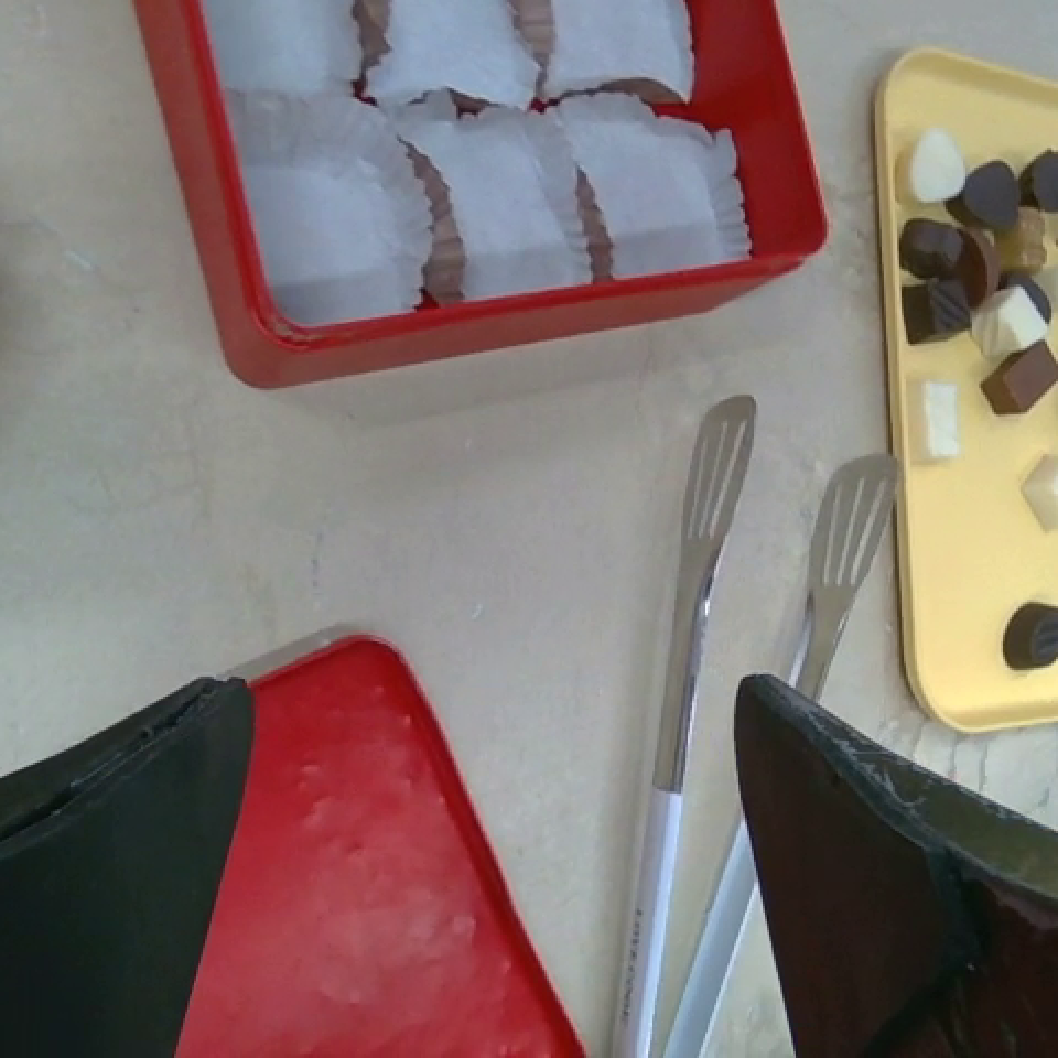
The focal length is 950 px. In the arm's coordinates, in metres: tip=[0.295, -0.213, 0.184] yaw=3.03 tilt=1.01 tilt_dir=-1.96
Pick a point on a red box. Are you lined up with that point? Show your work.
Red box: pixel (281, 353)
Going straight down, the gripper lands at: (292, 673)
Gap right in the picture ≈ -0.015 m
Gap up in the picture ≈ 0.089 m
Picture right, in the arm's axes = (cos(yaw), sin(yaw)) = (cos(3.03), sin(3.03)) = (-0.994, 0.111)
Picture up, in the arm's axes = (-sin(yaw), cos(yaw)) = (-0.111, -0.994)
Move = gap right × picture right + gap up × picture up = -0.015 × (-0.994, 0.111) + 0.089 × (-0.111, -0.994) = (0.005, -0.090) m
New position = tip + move = (0.295, -0.213) + (0.005, -0.090) = (0.300, -0.303) m
Distance to move = √(0.005² + (-0.090)²) = 0.090 m
Lined up (within 0.02 m)? 0.090 ≥ 0.02, so no
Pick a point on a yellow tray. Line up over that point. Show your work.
Yellow tray: pixel (981, 563)
Going straight down, the gripper lands at: (292, 673)
Gap right in the picture ≈ 0.310 m
Gap up in the picture ≈ 0.050 m
Picture right, in the arm's axes = (cos(yaw), sin(yaw)) = (cos(3.03), sin(3.03)) = (-0.994, 0.111)
Picture up, in the arm's axes = (-sin(yaw), cos(yaw)) = (-0.111, -0.994)
Move = gap right × picture right + gap up × picture up = 0.310 × (-0.994, 0.111) + 0.050 × (-0.111, -0.994) = (-0.314, -0.015) m
New position = tip + move = (0.295, -0.213) + (-0.314, -0.015) = (-0.019, -0.228) m
Distance to move = √((-0.314)² + (-0.015)²) = 0.314 m
Lined up already (within 0.02 m)? 0.314 ≥ 0.02, so no
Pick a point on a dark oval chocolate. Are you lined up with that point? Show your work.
Dark oval chocolate: pixel (981, 208)
Going straight down, the gripper lands at: (292, 673)
Gap right in the picture ≈ 0.294 m
Gap up in the picture ≈ 0.208 m
Picture right, in the arm's axes = (cos(yaw), sin(yaw)) = (cos(3.03), sin(3.03)) = (-0.994, 0.111)
Picture up, in the arm's axes = (-sin(yaw), cos(yaw)) = (-0.111, -0.994)
Move = gap right × picture right + gap up × picture up = 0.294 × (-0.994, 0.111) + 0.208 × (-0.111, -0.994) = (-0.315, -0.174) m
New position = tip + move = (0.295, -0.213) + (-0.315, -0.174) = (-0.020, -0.387) m
Distance to move = √((-0.315)² + (-0.174)²) = 0.360 m
Lined up (within 0.02 m)? 0.360 ≥ 0.02, so no
